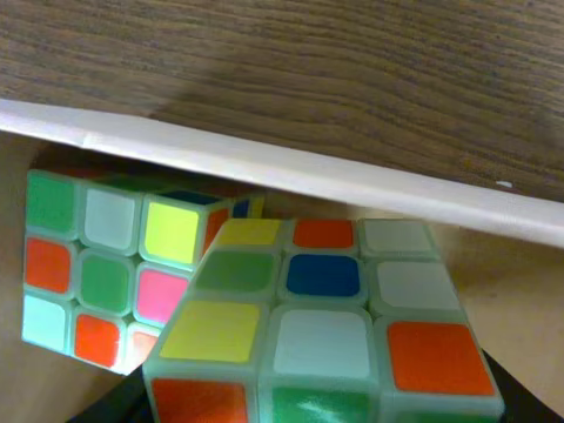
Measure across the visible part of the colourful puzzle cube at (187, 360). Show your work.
Physical span ~ 1.8 cm
Edge pixels: (149, 358), (256, 366)
Span in pixels = sqrt((256 - 149)**2 + (366 - 358)**2) = 107 px
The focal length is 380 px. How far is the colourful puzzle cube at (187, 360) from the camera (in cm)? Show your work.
Depth = focal length * physical span / span in pixels = 380 * 1.8 / 107 = 6.4 cm
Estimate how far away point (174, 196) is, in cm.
10.5
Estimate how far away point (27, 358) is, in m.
0.126
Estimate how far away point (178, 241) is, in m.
0.103
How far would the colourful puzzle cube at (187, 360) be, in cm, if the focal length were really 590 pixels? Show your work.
Depth = focal length * physical span / span in pixels = 590 * 1.8 / 107 = 9.9 cm
